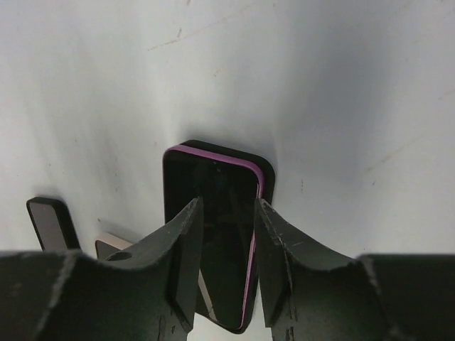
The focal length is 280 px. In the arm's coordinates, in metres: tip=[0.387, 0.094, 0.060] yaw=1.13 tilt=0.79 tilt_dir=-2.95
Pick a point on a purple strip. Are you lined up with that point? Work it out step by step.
Purple strip: at (187, 149)
Going straight down, the gripper lands at: (246, 192)
Offset right in the picture: about -0.041 m
Offset up in the picture: about 0.023 m
Picture right, in the arm's axes = (cos(yaw), sin(yaw)) = (cos(1.13), sin(1.13)) = (0.427, 0.904)
Picture up, in the arm's axes = (-sin(yaw), cos(yaw)) = (-0.904, 0.427)
Move = offset right * picture right + offset up * picture up = -0.041 * (0.427, 0.904) + 0.023 * (-0.904, 0.427) = (-0.038, -0.027) m
Target = tip + move = (0.387, 0.094) + (-0.038, -0.027) = (0.349, 0.067) m
Distance to move = sqrt((-0.038)^2 + (-0.027)^2) = 0.047 m
Lined up (within 0.02 m)? 0.047 >= 0.02, so no
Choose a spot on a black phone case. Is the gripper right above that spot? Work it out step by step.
Black phone case: at (259, 161)
Going straight down, the gripper lands at: (246, 192)
Offset right in the picture: about 0.003 m
Offset up in the picture: about 0.017 m
Picture right, in the arm's axes = (cos(yaw), sin(yaw)) = (cos(1.13), sin(1.13)) = (0.427, 0.904)
Picture up, in the arm's axes = (-sin(yaw), cos(yaw)) = (-0.904, 0.427)
Move = offset right * picture right + offset up * picture up = 0.003 * (0.427, 0.904) + 0.017 * (-0.904, 0.427) = (-0.014, 0.010) m
Target = tip + move = (0.387, 0.094) + (-0.014, 0.010) = (0.373, 0.104) m
Distance to move = sqrt((-0.014)^2 + 0.010^2) = 0.017 m
Lined up (within 0.02 m)? 0.017 < 0.02, so yes
